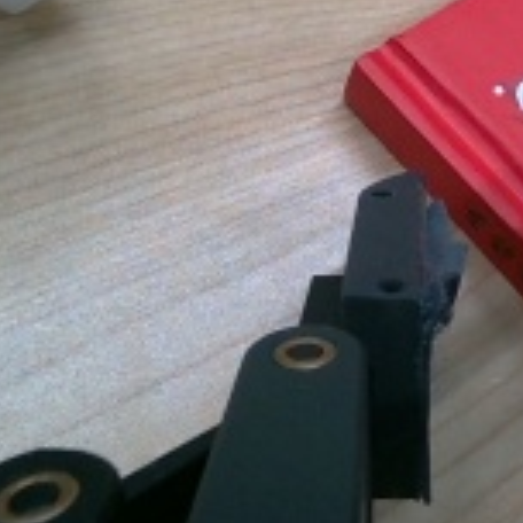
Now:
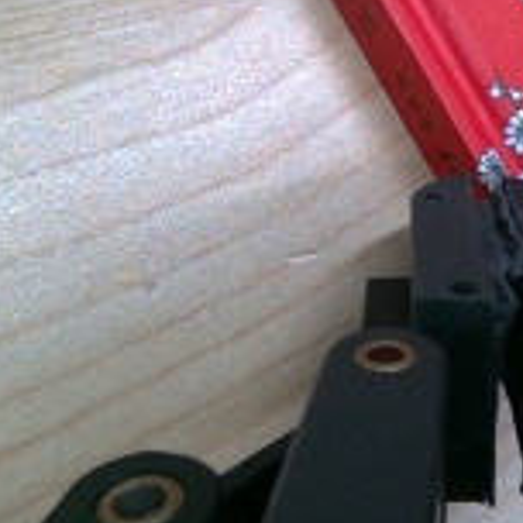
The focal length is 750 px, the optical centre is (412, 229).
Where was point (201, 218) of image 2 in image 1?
hidden
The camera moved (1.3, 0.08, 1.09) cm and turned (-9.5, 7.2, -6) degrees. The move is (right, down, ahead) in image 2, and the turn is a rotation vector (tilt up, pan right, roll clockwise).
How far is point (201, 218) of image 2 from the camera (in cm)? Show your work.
Match in image 1: hidden, so can't triangulate
Estimated depth ≈ 9.8 cm
